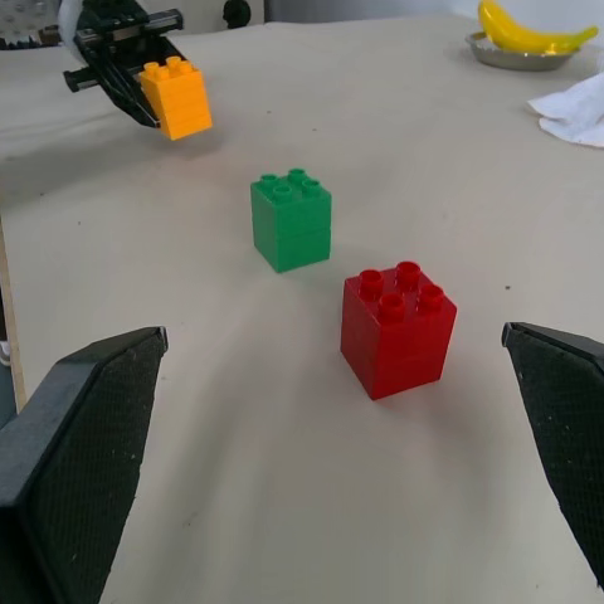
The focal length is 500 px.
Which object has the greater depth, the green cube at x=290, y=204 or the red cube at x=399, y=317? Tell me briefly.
Probably the green cube.
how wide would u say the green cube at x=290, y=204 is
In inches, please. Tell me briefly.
1.6 inches wide.
